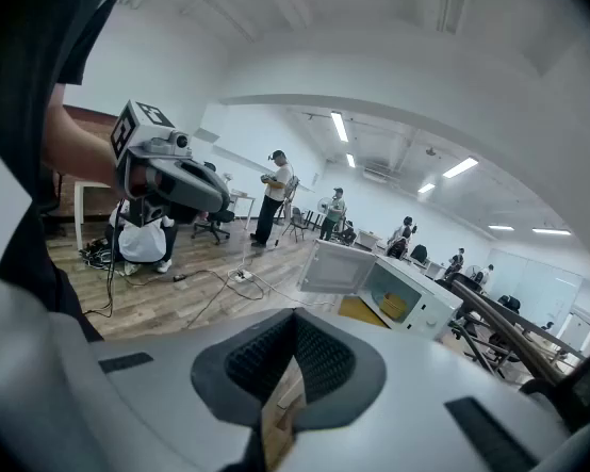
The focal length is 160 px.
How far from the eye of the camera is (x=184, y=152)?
189mm

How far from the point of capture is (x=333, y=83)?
118.7cm

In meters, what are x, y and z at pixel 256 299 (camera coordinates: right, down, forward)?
(-0.414, 0.683, 1.633)

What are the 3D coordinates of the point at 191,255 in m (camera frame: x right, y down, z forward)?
(-1.355, 0.258, 1.892)

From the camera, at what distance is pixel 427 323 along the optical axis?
46.0 cm

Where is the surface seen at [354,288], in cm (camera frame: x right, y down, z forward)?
(31.5, 28.1, 81.0)

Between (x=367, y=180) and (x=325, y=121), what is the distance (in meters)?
3.024

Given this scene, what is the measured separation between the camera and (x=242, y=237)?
3068 mm

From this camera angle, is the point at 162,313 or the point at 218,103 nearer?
the point at 162,313

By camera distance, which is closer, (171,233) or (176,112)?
(171,233)

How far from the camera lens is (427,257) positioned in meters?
5.178

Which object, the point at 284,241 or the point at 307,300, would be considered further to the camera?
the point at 284,241

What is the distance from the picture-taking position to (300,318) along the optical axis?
0.101 meters

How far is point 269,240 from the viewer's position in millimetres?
3497

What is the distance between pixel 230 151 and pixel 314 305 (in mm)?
3035

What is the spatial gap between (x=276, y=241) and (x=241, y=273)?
1.575 metres

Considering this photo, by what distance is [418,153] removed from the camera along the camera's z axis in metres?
3.505

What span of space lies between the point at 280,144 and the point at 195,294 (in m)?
3.874

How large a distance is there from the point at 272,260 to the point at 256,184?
7.116ft

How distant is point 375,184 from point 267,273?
18.155 ft

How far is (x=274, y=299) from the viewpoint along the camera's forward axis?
5.694ft

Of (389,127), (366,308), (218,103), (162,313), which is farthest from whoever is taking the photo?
(389,127)

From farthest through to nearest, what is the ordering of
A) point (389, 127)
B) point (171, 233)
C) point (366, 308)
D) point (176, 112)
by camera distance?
point (389, 127), point (176, 112), point (171, 233), point (366, 308)
